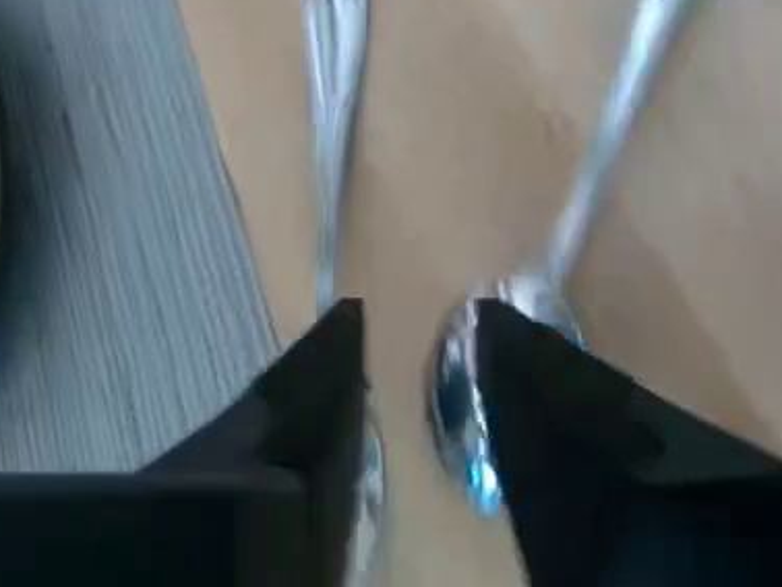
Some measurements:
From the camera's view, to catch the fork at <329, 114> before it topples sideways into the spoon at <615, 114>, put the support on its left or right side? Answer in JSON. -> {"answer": "right"}
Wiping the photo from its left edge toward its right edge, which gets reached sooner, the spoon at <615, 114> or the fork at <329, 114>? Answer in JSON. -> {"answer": "the fork"}
